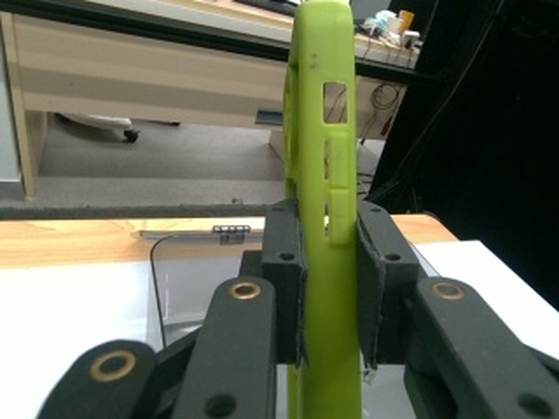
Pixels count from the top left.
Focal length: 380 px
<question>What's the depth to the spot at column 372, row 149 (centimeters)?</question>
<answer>244.0 centimeters</answer>
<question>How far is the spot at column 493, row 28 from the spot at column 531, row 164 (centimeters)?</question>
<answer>46.3 centimeters</answer>
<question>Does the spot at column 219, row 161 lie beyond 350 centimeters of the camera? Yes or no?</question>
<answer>no</answer>
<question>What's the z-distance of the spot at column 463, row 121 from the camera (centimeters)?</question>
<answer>137.1 centimeters</answer>
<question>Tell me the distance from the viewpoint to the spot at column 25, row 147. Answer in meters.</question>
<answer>1.267 meters</answer>
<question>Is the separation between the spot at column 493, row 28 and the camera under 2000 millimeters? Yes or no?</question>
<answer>yes</answer>
